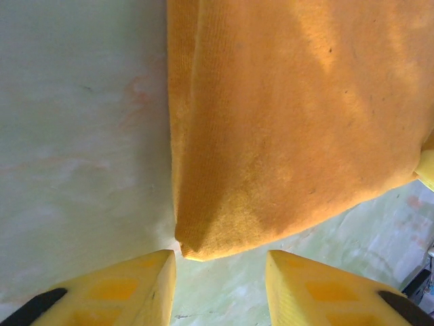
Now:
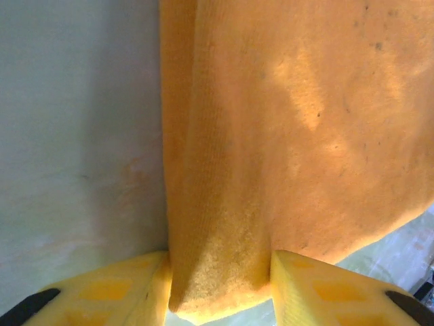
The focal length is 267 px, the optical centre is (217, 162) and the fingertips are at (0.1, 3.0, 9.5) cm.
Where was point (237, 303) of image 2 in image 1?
[242, 240]
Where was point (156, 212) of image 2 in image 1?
[160, 140]
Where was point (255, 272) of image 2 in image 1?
[264, 209]
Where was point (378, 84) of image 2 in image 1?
[379, 33]
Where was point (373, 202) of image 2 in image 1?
[376, 158]
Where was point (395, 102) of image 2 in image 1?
[396, 55]
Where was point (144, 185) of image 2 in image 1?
[148, 108]
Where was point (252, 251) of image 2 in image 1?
[262, 183]
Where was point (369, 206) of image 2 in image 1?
[372, 160]
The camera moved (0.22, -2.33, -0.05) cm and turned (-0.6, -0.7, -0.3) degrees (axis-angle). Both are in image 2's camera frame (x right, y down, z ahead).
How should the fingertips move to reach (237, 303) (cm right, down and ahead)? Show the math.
In image 1: (242, 240)
Lens distortion: small
Without the rotation = (242, 240) rotated by (0.6, 0.7, 0.3) degrees = (245, 237)
Disparity in y = 237 − 303 = -66 px
Pixels from centre = 237 − 162 = 75 px
Depth = (focal length × move down − pixels from centre × move ahead) ÷ disparity = (267 × (-2.33) − 75 × (-0.05)) ÷ (-66) = (-622.11 − (-3.75)) ÷ (-66) = -618.36 ÷ (-66) = 9.4 cm
Right of the camera = (x − centre x) × depth ÷ focal length = (237 − 217) × 9.4 ÷ 267 = 0.7 cm
Down from the camera = (y − centre y) × depth ÷ focal length = (303 − 162) × 9.4 ÷ 267 = 5.0 cm
Offset = (right, down, depth) − fingertips = (0.7, 5.0, 9.4) − (0.1, 3.0, 9.5) = (0.6, 2.0, -0.1) cm
Between the fingers? maybe
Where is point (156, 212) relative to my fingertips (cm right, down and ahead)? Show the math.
In image 1: (160, 140)
Lens distortion: small
Without the rotation = (160, 140) rotated by (0.6, 0.7, 0.3) degrees = (163, 137)
Disparity in y = 137 − 212 = -75 px
Pixels from centre = 137 − 162 = -25 px
Depth = (focal length × move down − pixels from centre × move ahead) ÷ disparity = (267 × (-2.33) − (-25) × (-0.05)) ÷ (-75) = (-622.11 − 1.25) ÷ (-75) = -623.36 ÷ (-75) = 8.3 cm
Right of the camera = (x − centre x) × depth ÷ focal length = (156 − 217) × 8.3 ÷ 267 = -1.9 cm
Down from the camera = (y − centre y) × depth ÷ focal length = (212 − 162) × 8.3 ÷ 267 = 1.6 cm
Offset = (right, down, depth) − fingertips = (-1.9, 1.6, 8.3) − (0.1, 3.0, 9.5) = (-2.0, -1.4, -1.2) cm
Between the fingers? no
